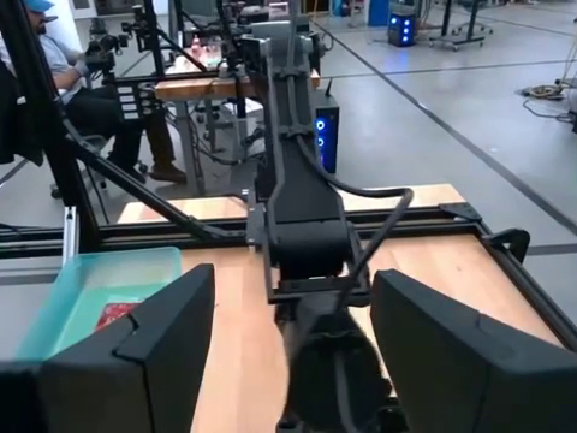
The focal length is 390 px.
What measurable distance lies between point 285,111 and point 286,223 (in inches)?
4.24

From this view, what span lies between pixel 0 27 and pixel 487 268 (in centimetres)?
83.2

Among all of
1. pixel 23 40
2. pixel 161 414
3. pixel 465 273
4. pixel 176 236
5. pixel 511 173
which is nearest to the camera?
pixel 161 414

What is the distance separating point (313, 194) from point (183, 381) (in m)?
0.263

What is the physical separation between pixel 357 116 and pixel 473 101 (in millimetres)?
1212

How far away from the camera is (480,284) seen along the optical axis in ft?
2.108

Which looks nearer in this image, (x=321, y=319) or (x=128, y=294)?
(x=321, y=319)

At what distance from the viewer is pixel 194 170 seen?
2.017 m

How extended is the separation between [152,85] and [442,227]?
1.604m

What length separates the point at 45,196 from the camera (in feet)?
8.586

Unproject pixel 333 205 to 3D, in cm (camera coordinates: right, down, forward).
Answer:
(3.6, -1.0, 32.9)

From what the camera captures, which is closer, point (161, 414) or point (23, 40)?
point (161, 414)

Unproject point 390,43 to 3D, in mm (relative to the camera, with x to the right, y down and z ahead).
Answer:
(1607, -2759, 6338)

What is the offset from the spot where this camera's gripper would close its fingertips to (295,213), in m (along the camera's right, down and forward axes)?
(0.003, -0.020, 0.213)

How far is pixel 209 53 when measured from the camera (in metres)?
2.088

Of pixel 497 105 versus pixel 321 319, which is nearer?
pixel 321 319

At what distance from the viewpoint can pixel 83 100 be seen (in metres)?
2.171

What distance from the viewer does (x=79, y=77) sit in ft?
7.433

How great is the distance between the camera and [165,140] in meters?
2.544

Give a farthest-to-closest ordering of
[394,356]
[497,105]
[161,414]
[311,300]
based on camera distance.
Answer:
1. [497,105]
2. [311,300]
3. [394,356]
4. [161,414]

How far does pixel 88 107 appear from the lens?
2147 mm

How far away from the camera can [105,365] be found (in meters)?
0.053

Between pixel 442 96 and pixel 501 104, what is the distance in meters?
0.539

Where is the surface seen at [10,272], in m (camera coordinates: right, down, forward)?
(-1.483, 0.298, 1.956)

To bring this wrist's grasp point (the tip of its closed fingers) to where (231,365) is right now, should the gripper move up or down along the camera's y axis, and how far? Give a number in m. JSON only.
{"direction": "down", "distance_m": 0.181}

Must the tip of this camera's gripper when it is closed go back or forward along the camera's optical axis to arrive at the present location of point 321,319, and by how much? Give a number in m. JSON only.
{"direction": "forward", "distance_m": 0.134}

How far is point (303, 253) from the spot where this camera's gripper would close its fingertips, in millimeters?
204
